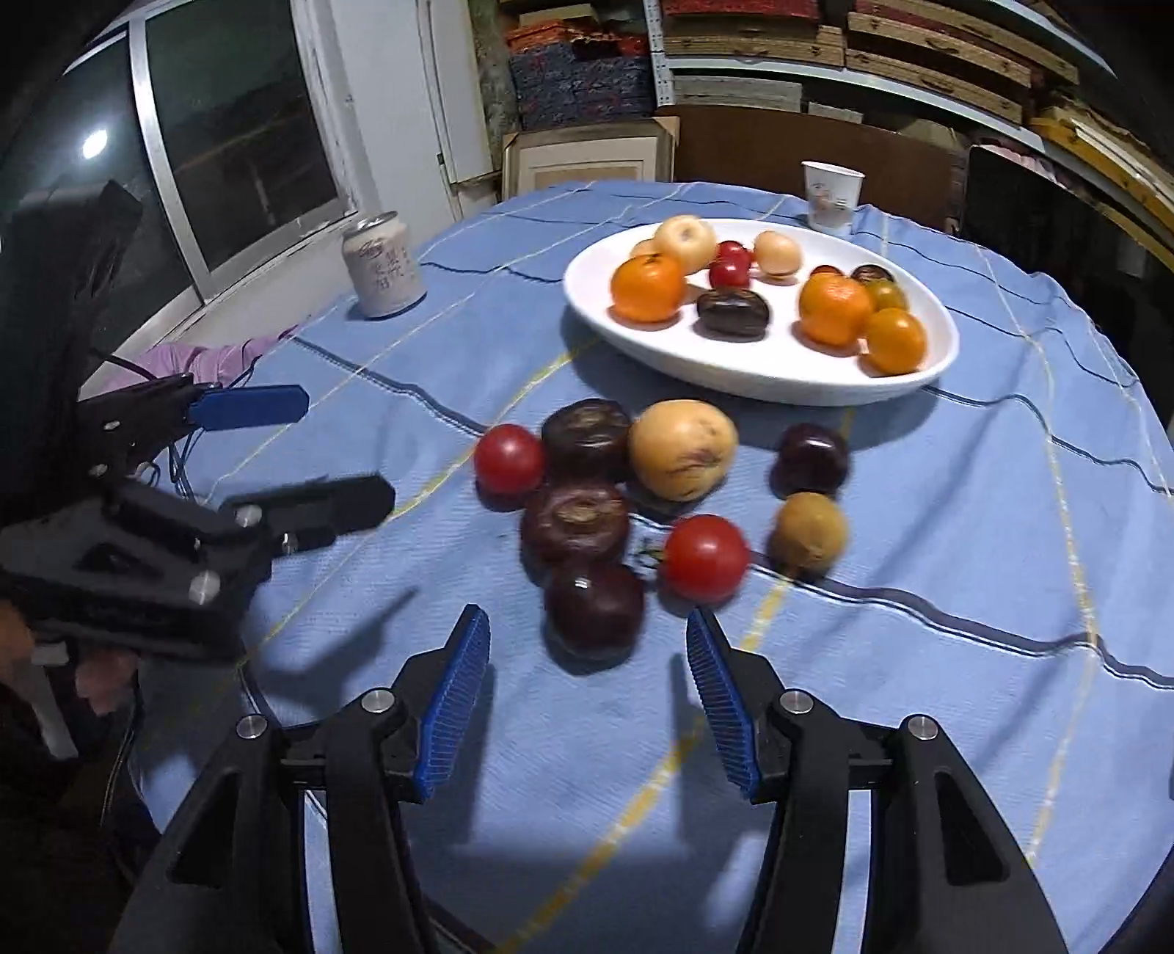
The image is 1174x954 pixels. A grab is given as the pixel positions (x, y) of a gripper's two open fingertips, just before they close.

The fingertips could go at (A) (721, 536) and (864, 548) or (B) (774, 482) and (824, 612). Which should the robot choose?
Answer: B

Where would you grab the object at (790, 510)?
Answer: [[746, 513], [864, 568]]

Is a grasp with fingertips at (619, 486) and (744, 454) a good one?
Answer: Yes

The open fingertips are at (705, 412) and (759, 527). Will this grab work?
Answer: No

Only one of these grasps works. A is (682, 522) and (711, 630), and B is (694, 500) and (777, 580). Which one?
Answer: A

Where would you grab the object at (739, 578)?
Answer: [[658, 533], [740, 623]]

